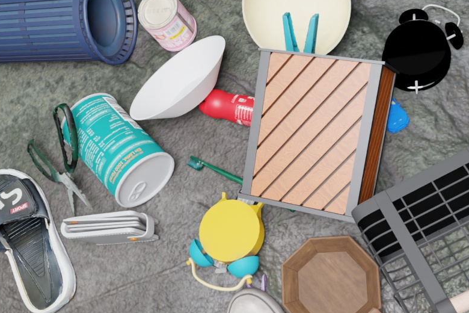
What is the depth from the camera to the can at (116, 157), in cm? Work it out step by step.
Edges: (72, 106), (158, 193)
Real size parallel to the image plane ~ 17.9 cm
Apparent size = sqrt((158 - 72)**2 + (193 - 106)**2) = 122 px
Focal length ~ 550 px
Distance from the camera = focal length * real size / apparent size = 550 * 17.9 / 122 = 80.7 cm
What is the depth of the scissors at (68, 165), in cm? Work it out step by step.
Edges: (52, 112), (75, 210)
Real size parallel to the image plane ~ 14.9 cm
Apparent size = sqrt((75 - 52)**2 + (210 - 112)**2) = 101 px
Distance from the camera = focal length * real size / apparent size = 550 * 14.9 / 101 = 81.1 cm
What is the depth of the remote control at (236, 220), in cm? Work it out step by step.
Edges: (225, 192), (225, 264)
Real size parallel to the image plane ~ 10.0 cm
Apparent size = 264 - 192 = 72 px
Distance from the camera = focal length * real size / apparent size = 550 * 10.0 / 72 = 76.4 cm
